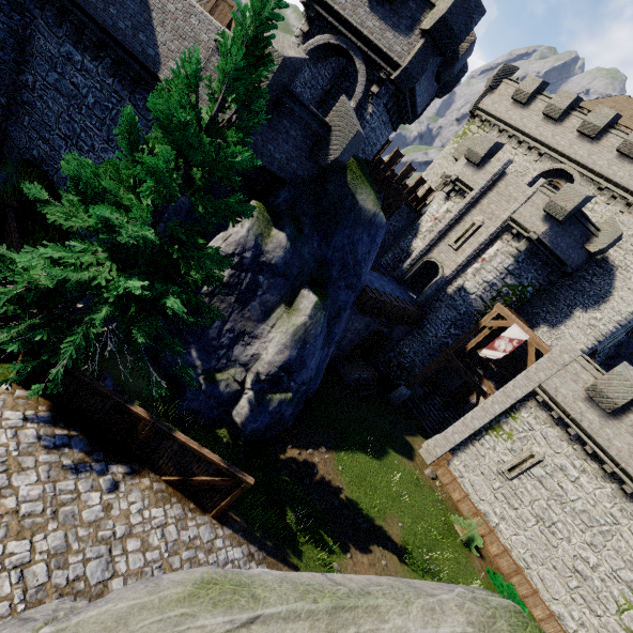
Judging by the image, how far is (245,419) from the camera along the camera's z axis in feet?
44.9

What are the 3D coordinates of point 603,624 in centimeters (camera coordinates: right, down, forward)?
(1343, 1439, 1625)

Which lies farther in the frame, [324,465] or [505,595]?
[505,595]

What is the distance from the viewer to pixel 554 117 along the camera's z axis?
24.6 metres

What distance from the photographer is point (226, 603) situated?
316cm

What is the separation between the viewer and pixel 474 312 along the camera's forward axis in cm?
2418

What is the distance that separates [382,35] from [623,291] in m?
21.3

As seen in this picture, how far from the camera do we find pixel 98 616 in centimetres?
333

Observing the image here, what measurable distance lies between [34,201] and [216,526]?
14466 millimetres

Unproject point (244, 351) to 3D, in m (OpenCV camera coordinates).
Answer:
(-2.78, 1.32, 13.29)

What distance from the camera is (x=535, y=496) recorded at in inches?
725

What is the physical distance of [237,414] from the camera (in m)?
13.7

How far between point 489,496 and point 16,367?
73.6 ft

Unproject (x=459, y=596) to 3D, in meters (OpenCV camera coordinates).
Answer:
(1.20, 2.34, 2.92)

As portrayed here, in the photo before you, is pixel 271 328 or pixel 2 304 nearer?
pixel 2 304

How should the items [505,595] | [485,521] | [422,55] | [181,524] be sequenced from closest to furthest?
[181,524] < [422,55] < [505,595] < [485,521]

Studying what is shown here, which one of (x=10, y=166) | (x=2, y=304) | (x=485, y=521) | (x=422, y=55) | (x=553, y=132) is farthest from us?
(x=553, y=132)

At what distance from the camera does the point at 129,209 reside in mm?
7773

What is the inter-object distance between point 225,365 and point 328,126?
377 inches

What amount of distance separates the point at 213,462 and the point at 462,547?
1615cm

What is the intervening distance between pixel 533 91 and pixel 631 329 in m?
20.3

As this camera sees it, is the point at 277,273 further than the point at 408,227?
No

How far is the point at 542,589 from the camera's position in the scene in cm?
1780
